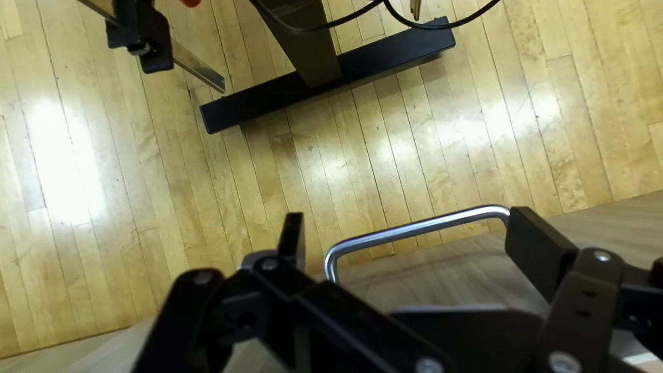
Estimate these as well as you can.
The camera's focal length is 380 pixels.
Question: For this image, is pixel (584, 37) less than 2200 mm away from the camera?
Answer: yes

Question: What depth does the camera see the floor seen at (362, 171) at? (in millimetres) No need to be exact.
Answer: 941 mm

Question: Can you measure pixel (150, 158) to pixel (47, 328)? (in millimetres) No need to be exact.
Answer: 545 mm

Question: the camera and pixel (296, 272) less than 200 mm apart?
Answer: yes

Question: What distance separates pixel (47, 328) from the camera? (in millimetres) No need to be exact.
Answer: 1020 mm

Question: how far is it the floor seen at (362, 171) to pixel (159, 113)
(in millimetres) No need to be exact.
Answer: 549 mm

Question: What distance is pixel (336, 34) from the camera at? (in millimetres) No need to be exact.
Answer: 956 mm

